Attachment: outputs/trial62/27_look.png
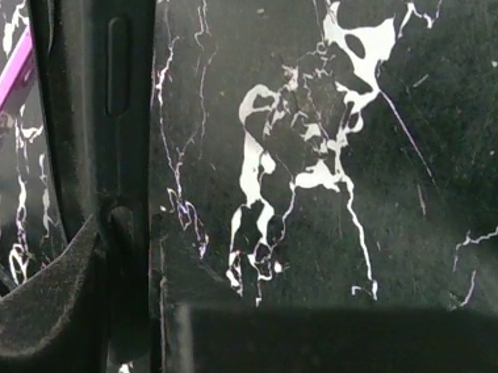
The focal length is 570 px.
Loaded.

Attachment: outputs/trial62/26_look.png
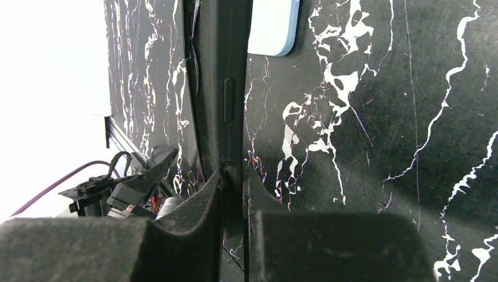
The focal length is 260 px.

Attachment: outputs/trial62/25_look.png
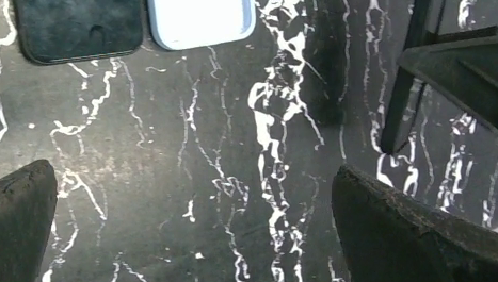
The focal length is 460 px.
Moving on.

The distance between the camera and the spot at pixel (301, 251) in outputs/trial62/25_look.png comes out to 398 mm.
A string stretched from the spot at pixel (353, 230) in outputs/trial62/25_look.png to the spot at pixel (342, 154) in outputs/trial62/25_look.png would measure 287 mm.
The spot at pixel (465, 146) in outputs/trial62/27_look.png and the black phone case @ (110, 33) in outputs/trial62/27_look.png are 129 mm apart.
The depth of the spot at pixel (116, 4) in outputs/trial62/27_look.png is 80 mm.
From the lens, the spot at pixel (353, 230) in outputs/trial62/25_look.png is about 132 mm away.
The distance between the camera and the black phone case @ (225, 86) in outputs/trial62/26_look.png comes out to 87 mm.
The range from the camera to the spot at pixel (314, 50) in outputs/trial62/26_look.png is 196 mm.
